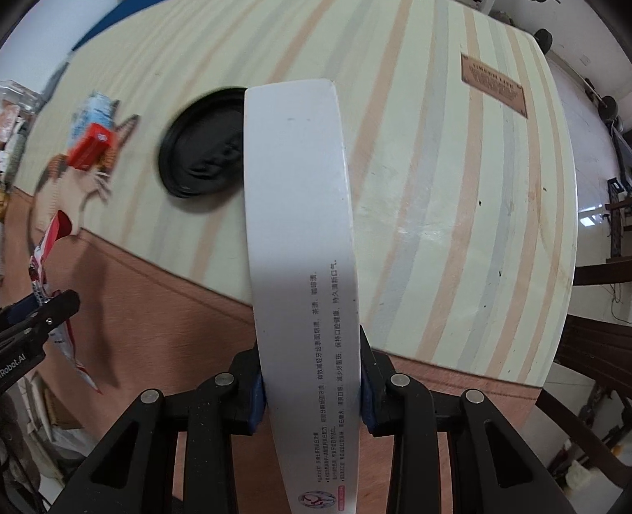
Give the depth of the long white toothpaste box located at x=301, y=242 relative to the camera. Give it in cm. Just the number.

7.8

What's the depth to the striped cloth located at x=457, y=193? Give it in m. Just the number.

0.161

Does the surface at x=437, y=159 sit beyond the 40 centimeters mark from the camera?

No

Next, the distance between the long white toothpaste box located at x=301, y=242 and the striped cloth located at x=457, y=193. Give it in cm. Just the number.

14.3

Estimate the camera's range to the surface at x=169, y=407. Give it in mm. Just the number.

60

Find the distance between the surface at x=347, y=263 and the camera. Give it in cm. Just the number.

7.8

